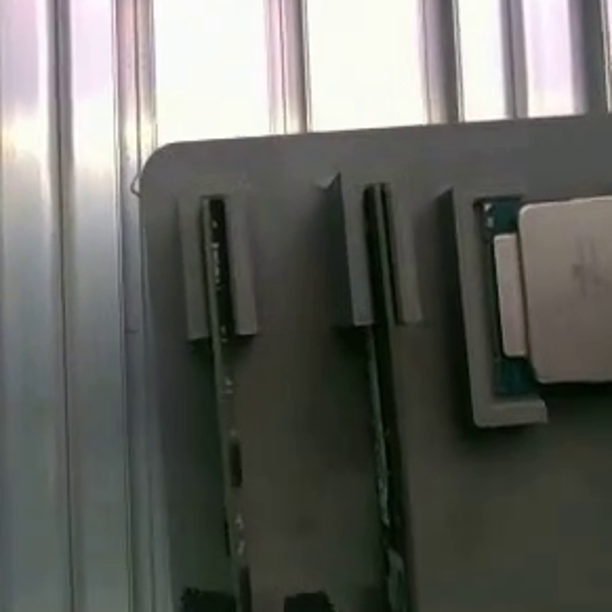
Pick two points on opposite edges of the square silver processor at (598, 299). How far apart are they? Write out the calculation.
True size ≈ 4.3 cm
Edges: (591, 198), (605, 382)
Size in the image = sqrt((605 - 591)^2 + (382 - 198)^2) = 185 px
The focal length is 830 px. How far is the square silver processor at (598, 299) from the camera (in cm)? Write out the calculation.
Distance = focal length * true size / size in the image = 830 * 4.3 / 185 = 19.3 cm
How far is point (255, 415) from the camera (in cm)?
20.2
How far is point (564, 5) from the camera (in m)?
0.217
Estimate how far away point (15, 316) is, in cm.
20.8
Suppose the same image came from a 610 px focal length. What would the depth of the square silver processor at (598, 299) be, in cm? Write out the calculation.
Distance = focal length * true size / size in the image = 610 * 4.3 / 185 = 14.2 cm
